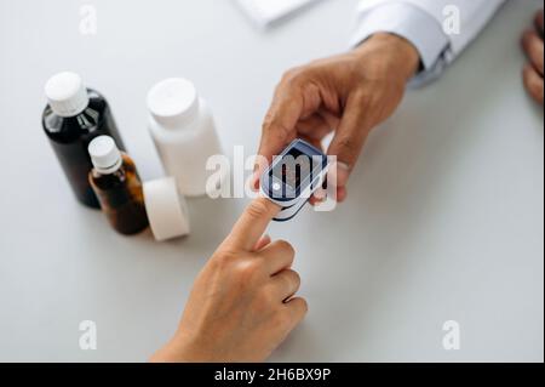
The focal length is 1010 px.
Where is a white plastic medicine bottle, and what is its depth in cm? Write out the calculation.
Location: (183, 134)
Edges: (167, 79), (200, 194)
Apparent size = sqrt((200 - 167)^2 + (194 - 79)^2) = 120 px
True size: about 10.6 cm
Depth = focal length * true size / apparent size = 1010 * 10.6 / 120 = 89.2 cm
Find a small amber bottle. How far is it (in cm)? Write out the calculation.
Location: (118, 187)
Edges: (98, 137), (135, 233)
Apparent size = sqrt((135 - 98)^2 + (233 - 137)^2) = 103 px
True size: about 9.0 cm
Depth = focal length * true size / apparent size = 1010 * 9.0 / 103 = 88.3 cm
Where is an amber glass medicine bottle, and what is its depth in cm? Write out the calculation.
Location: (76, 129)
Edges: (68, 72), (87, 205)
Apparent size = sqrt((87 - 68)^2 + (205 - 72)^2) = 134 px
True size: about 11.5 cm
Depth = focal length * true size / apparent size = 1010 * 11.5 / 134 = 86.7 cm
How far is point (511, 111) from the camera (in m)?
0.989
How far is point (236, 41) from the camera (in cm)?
103.9
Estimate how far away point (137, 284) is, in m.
0.902
